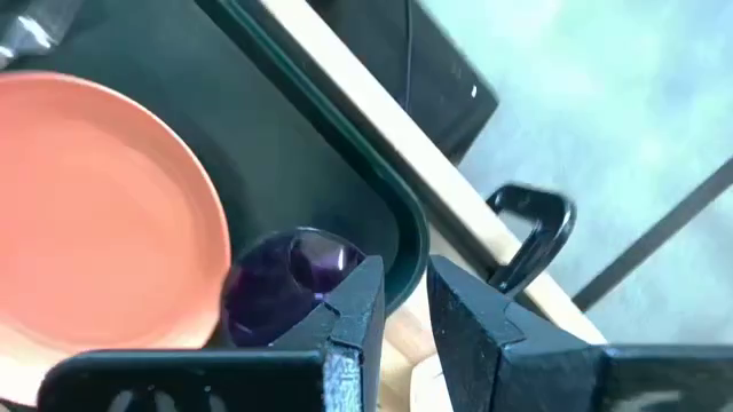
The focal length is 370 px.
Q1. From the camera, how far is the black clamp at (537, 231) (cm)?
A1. Around 29.6 cm.

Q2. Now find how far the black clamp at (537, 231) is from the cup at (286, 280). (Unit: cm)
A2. Straight line: 20.7 cm.

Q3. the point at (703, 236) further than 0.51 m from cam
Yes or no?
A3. Yes

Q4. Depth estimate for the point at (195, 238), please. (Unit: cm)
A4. I'd say 29.4 cm.

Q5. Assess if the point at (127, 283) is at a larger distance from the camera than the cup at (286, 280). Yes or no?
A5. Yes

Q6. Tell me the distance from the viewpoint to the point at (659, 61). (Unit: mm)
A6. Roughly 1159 mm.

